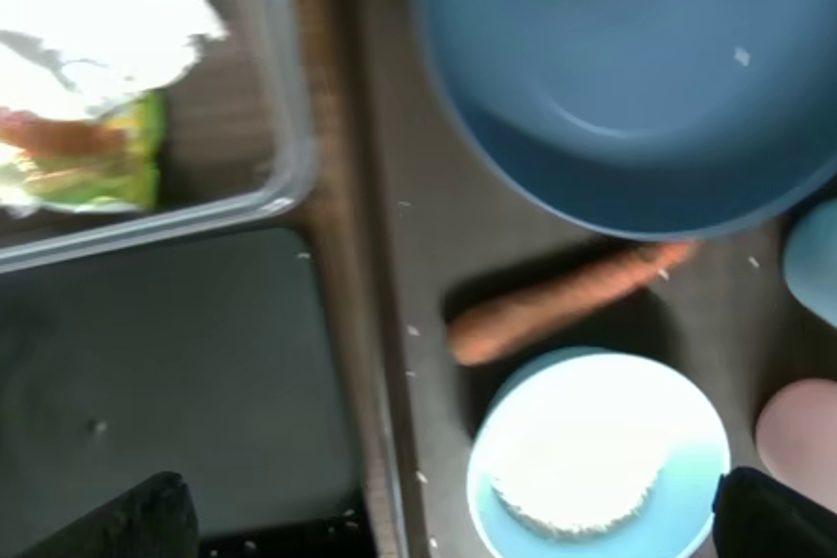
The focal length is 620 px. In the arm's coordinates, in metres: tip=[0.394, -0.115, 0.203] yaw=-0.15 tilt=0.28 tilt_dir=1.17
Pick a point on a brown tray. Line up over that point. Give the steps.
Brown tray: at (468, 240)
Spot straight below the gripper: (416, 276)
Error right in the image ≈ 0.025 m
Error up in the image ≈ 0.018 m
Image right, in the arm's axes = (cos(yaw), sin(yaw)) = (cos(-0.15), sin(-0.15)) = (0.989, -0.149)
Image up, in the arm's axes = (-sin(yaw), cos(yaw)) = (0.149, 0.989)
Move = error right · image right + error up · image up = 0.025 · (0.989, -0.149) + 0.018 · (0.149, 0.989) = (0.027, 0.014) m
New position = tip + move = (0.394, -0.115) + (0.027, 0.014) = (0.421, -0.101) m
Distance to move = √(0.027² + 0.014²) = 0.030 m
Lined up before the move (within 0.02 m)? 0.030 ≥ 0.02, so no
